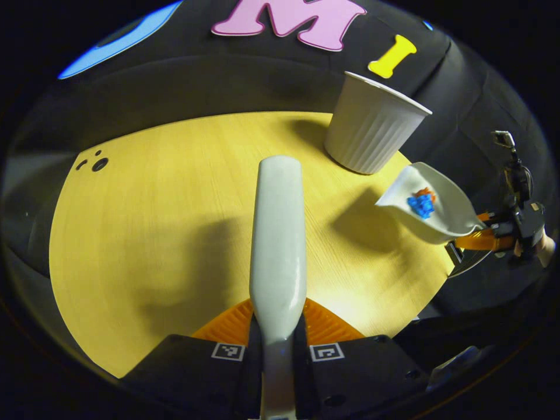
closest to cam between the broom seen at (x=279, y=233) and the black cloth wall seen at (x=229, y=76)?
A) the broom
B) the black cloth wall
A
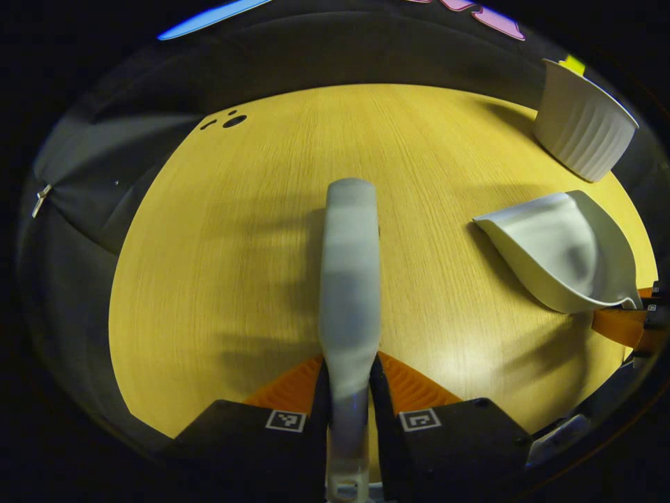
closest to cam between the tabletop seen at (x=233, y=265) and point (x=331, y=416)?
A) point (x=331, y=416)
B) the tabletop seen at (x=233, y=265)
A
